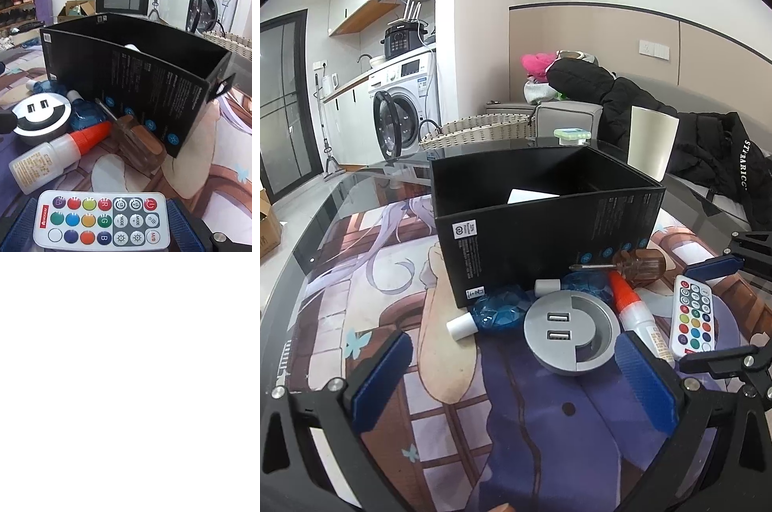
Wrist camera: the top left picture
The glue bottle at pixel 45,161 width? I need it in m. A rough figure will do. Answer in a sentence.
Side to side, the width of the glue bottle at pixel 45,161 is about 0.02 meters.

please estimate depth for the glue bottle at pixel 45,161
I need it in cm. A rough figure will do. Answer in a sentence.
The glue bottle at pixel 45,161 sits 12 centimeters from the camera.

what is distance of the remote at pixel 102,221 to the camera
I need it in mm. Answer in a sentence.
Measured from the camera, the remote at pixel 102,221 is 109 millimeters away.

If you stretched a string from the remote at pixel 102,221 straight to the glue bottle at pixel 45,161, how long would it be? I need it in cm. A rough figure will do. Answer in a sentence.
The glue bottle at pixel 45,161 lies at a distance from the remote at pixel 102,221 of about 6 centimeters.

